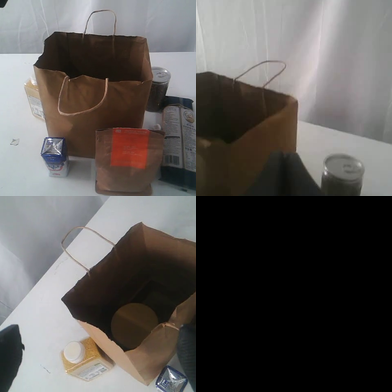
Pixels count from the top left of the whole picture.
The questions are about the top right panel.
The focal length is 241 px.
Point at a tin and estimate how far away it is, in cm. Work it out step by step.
Pixel: (342, 182)
Edge pixels: (321, 180), (361, 186)
Apparent size = sqrt((361 - 321)^2 + (186 - 180)^2) = 40 px
Actual size: about 7.3 cm
Distance = focal length * actual size / apparent size = 241 * 7.3 / 40 = 44.0 cm
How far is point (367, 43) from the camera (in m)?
0.713
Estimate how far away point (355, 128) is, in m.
0.844
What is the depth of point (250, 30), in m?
0.868
